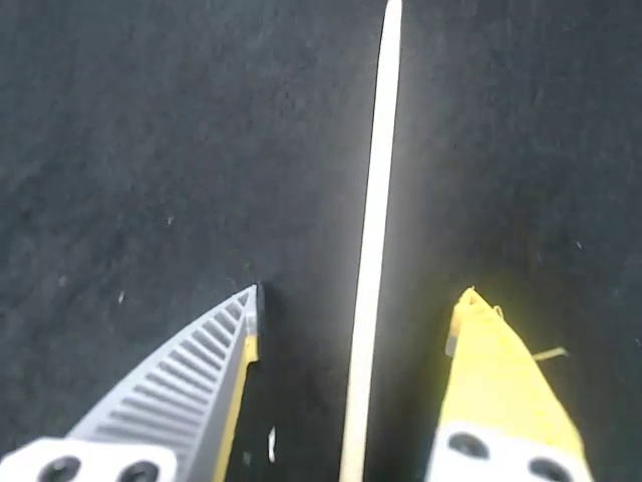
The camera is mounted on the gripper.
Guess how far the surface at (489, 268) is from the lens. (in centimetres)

13.5 centimetres or so.

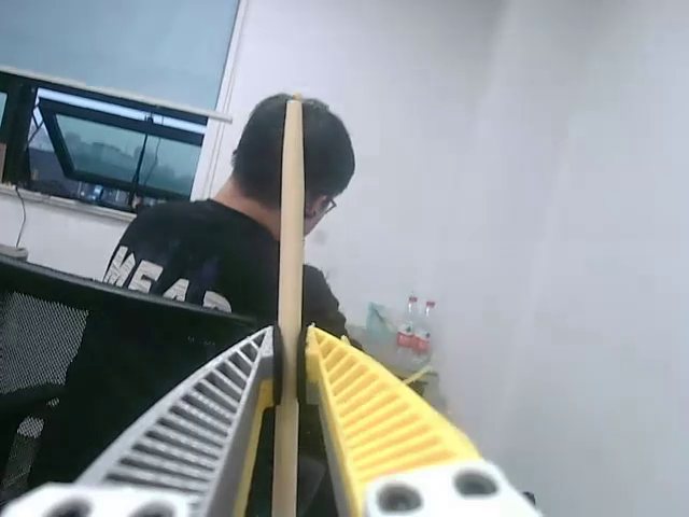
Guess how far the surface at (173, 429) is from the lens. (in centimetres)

9.0 centimetres or so.

